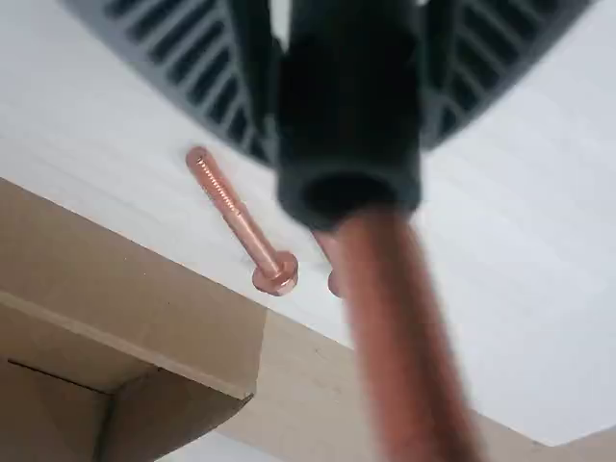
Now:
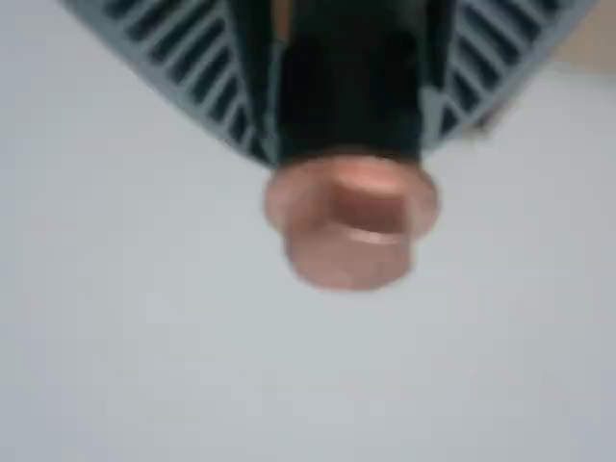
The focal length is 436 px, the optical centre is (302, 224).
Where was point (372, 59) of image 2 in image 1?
moved
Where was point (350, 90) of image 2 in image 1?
moved
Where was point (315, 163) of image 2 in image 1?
moved
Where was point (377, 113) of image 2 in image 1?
on the gripper
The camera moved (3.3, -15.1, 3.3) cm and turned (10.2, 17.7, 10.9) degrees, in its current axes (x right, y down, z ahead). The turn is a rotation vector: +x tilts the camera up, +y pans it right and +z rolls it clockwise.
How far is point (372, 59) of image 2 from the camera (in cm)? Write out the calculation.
Same point in image 1: it moved, so can't triangulate
Depth by eye ≈ 10.2 cm
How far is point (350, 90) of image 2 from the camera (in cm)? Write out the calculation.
Same point in image 1: it moved, so can't triangulate
Depth by eye ≈ 9.9 cm
